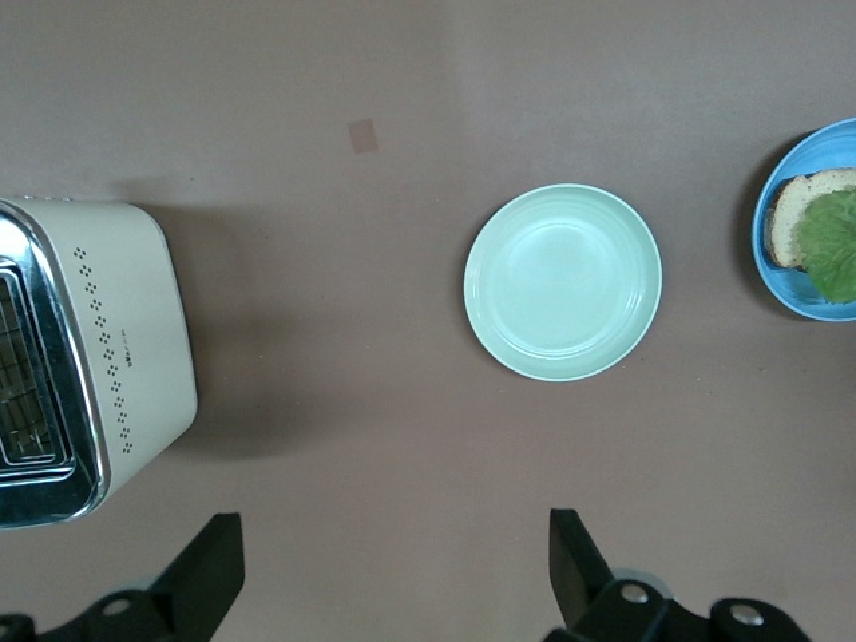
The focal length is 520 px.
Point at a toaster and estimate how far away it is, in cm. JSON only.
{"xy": [94, 363], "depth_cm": 38.7}
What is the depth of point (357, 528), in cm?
60.2
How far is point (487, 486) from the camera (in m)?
0.591
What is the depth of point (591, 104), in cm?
50.5
